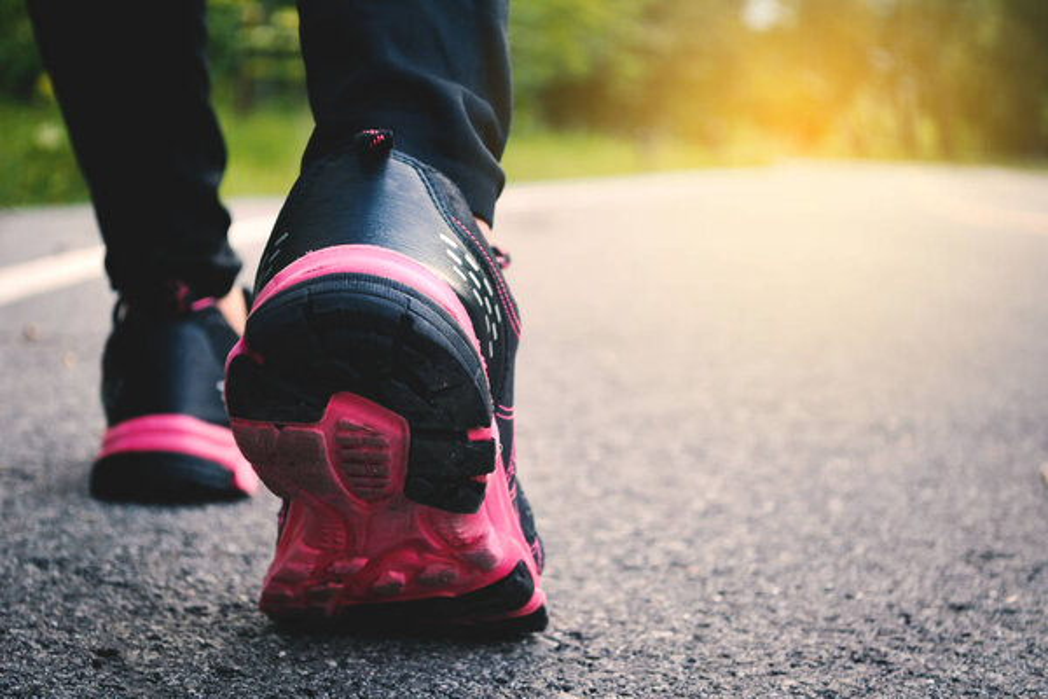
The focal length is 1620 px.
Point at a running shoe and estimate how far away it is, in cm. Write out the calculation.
Position in the image: (385, 404)
Edges: (357, 138), (416, 624)
Size in the image = √((416 − 357)² + (624 − 138)²) = 490 px
Real size ≈ 15.5 cm
Distance = focal length × real size ÷ size in the image = 1620 × 15.5 ÷ 490 = 51.2 cm
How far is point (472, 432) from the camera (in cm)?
50.2
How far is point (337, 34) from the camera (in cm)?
57.4
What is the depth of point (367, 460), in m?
0.501
